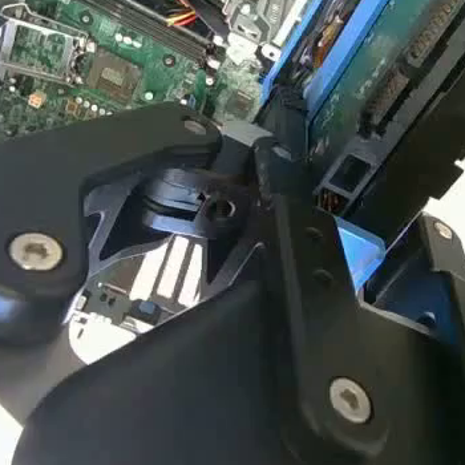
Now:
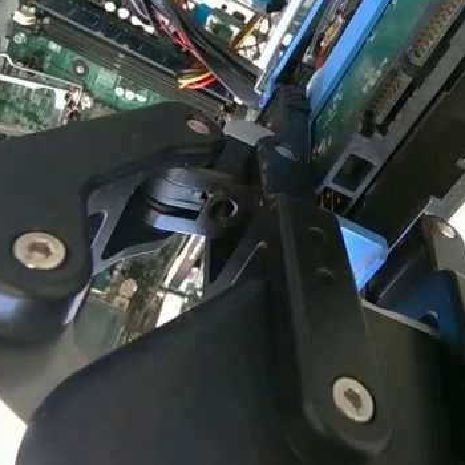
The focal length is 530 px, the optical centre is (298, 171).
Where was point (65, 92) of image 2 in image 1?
[73, 38]
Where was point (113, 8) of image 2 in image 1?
out of view
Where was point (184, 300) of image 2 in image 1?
hidden
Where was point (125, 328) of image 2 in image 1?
hidden
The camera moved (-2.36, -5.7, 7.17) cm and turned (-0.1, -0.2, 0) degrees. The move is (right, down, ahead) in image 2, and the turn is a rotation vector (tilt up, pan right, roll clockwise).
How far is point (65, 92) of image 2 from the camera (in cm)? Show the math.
In image 1: (73, 38)
Lens distortion: small
Without the rotation = (73, 38) rotated by (0.1, 0.2, 0) degrees = (75, 37)
Parallax in y = 37 - 92 = -55 px
Pixels from centre = 37 - 171 = -134 px
Depth = (focal length * move down - pixels from centre * move ahead) / parallax = (530 * (-5.7) - (-134) * 7.17) / (-55) = (-3021 - (-960.78)) / (-55) = -2060.22 / (-55) = 37.5 cm
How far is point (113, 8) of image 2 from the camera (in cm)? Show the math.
In image 1: out of view, so can't triangulate
Depth ≈ 33.4 cm
